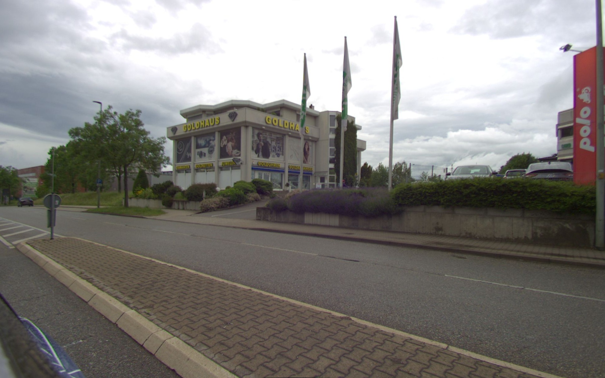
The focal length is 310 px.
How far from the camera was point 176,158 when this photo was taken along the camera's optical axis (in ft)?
147

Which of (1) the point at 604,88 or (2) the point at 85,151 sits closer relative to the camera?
(1) the point at 604,88

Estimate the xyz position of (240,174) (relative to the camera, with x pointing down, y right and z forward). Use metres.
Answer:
(-1.50, -6.38, 35.14)

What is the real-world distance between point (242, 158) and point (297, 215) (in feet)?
68.6

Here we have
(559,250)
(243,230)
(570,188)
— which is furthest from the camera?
(243,230)

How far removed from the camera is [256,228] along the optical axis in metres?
14.1

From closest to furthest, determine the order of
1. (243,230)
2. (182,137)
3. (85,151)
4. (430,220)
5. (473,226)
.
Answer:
(473,226), (430,220), (243,230), (85,151), (182,137)

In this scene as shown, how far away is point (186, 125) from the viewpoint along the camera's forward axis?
41.6m

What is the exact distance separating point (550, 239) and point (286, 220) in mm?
10427

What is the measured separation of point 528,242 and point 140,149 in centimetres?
3059

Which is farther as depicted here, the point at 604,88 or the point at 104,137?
the point at 104,137

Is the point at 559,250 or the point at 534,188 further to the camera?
the point at 534,188

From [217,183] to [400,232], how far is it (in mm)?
29567

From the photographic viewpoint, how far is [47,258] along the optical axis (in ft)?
21.3

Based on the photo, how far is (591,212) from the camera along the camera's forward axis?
8.66 m

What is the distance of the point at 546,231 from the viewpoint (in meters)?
9.26

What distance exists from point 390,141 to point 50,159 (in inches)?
3197

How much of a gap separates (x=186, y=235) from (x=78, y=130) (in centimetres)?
2170

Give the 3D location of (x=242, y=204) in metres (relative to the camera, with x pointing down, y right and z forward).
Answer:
(1.40, -4.76, 27.08)

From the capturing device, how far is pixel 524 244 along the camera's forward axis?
30.5ft

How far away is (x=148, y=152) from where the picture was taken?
88.4 ft

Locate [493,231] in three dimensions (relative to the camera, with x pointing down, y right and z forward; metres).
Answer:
(1.35, 6.30, 10.09)

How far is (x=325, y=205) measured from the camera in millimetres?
14086
